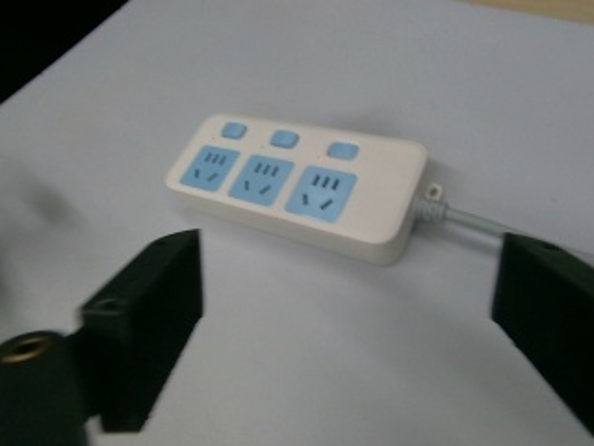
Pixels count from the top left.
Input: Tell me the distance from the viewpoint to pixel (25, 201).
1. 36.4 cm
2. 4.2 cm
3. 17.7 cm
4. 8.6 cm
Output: 1
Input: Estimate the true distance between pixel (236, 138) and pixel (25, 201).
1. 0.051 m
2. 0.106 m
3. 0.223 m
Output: 3
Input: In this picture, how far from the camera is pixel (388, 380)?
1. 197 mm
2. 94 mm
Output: 1
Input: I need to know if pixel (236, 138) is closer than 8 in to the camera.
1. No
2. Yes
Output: 1
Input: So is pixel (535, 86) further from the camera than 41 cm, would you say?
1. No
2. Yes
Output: 1
